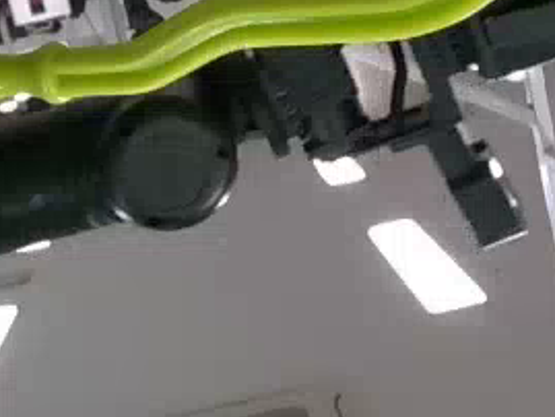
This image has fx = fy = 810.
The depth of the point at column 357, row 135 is 18.3 inches.
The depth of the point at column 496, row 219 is 18.5 inches.
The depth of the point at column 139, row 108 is 16.6 inches.
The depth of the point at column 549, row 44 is 15.9 inches.
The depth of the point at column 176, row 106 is 16.5 inches.
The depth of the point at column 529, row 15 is 15.6 inches.
